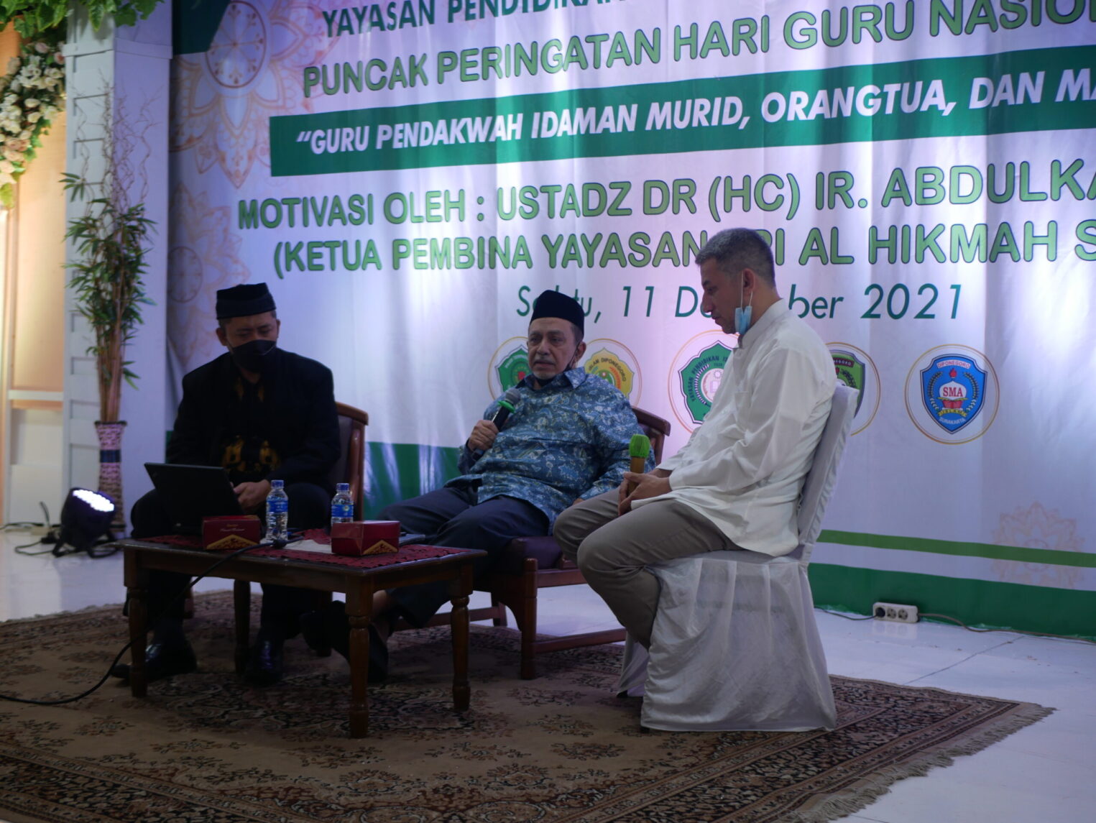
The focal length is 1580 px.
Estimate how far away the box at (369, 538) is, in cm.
439.0
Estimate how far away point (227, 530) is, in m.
4.443
